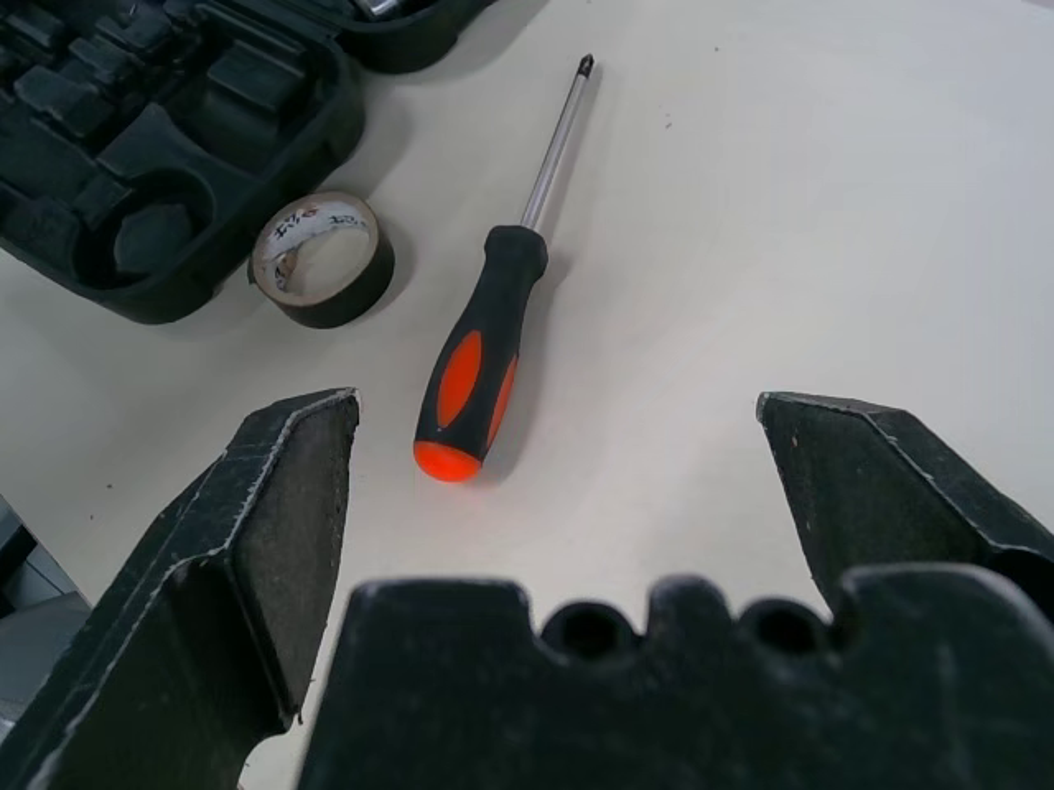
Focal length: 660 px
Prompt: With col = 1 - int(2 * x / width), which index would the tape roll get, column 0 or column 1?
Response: column 1

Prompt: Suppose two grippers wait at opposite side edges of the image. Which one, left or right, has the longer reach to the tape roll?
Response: right

